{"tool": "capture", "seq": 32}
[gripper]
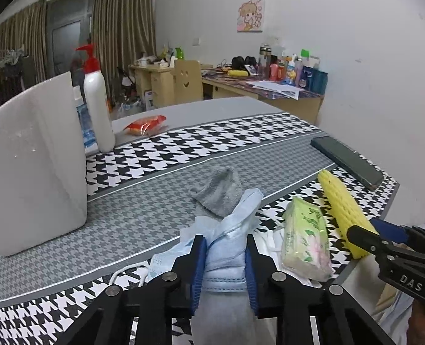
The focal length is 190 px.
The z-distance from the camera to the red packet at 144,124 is 34.7 cm.
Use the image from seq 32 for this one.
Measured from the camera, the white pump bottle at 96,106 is 25.4 cm away.
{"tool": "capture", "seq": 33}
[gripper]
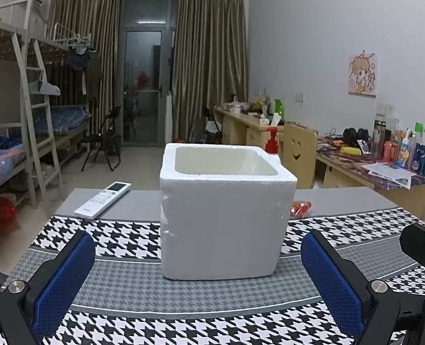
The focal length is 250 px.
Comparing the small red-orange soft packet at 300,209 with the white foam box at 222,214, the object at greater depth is the small red-orange soft packet.
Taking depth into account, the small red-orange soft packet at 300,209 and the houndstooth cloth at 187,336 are 38.4 cm apart.
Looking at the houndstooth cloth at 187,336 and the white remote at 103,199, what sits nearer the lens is the houndstooth cloth.
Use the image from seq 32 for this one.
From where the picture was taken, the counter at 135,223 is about 18.7 cm away.
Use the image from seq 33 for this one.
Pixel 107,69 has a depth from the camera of 332.6 cm.
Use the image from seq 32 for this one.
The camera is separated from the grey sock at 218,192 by 20.7 cm.
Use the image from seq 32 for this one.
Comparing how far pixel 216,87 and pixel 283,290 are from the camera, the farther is pixel 216,87.
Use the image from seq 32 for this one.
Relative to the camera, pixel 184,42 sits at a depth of 205.9 cm.
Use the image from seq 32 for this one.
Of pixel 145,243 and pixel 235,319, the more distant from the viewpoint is pixel 145,243.
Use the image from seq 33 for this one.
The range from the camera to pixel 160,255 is 38.8 cm.
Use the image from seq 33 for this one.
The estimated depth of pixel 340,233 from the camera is 47.7 cm.
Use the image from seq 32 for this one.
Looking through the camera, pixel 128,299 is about 5.8 cm away.
